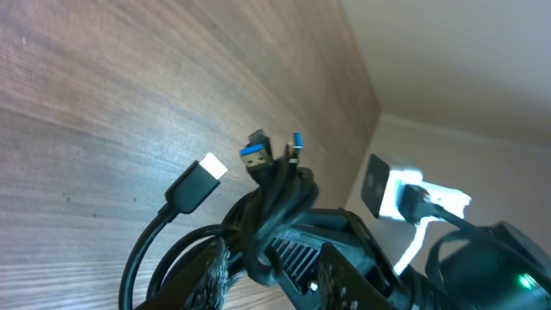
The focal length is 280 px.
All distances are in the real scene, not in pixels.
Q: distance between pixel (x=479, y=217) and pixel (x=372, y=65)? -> 514 millimetres
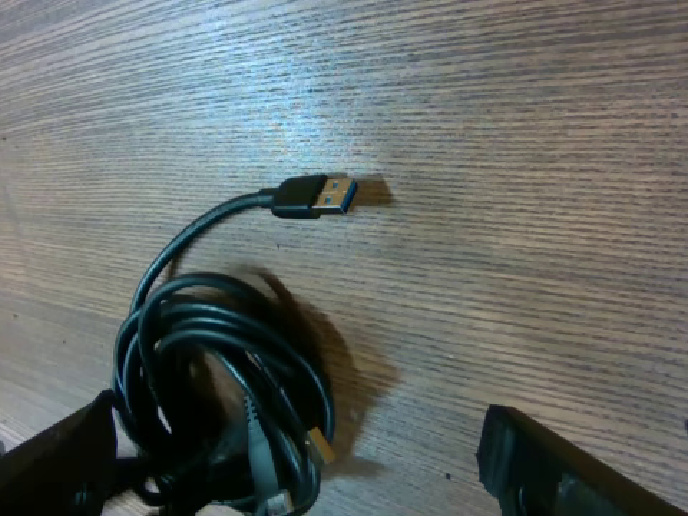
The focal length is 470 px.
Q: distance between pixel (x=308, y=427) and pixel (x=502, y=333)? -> 77 millimetres
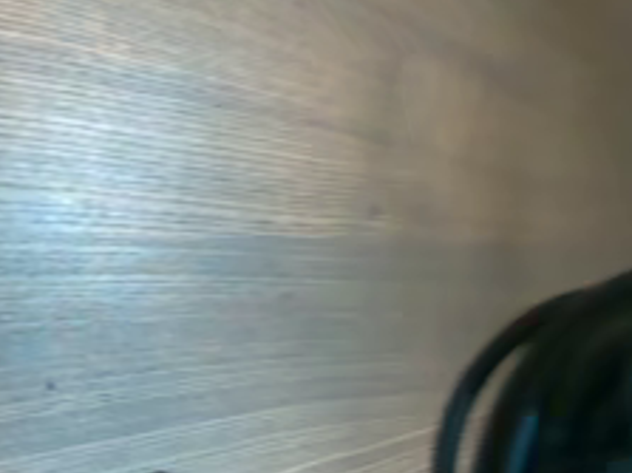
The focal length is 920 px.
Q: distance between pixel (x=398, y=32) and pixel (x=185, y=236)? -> 168 millimetres
